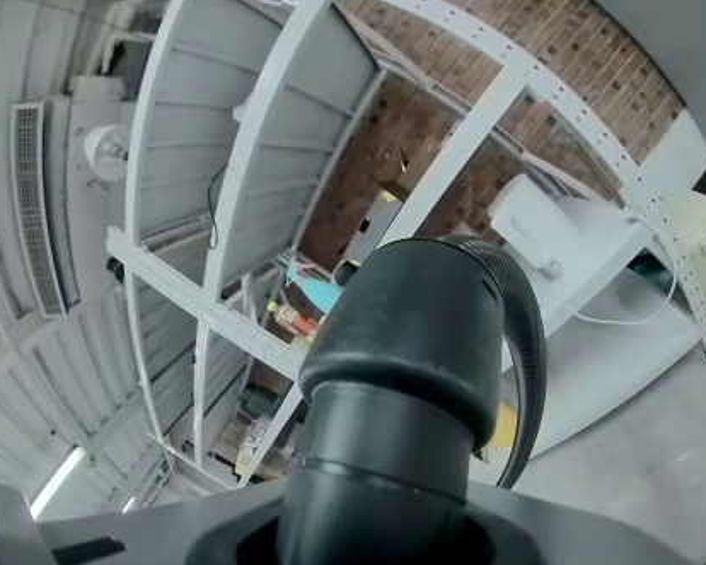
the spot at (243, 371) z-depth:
70.7 inches
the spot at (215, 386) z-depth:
52.3 inches
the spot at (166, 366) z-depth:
57.7 inches
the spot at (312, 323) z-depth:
32.3 inches
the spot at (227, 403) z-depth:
69.6 inches
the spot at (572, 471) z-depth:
22.0 inches
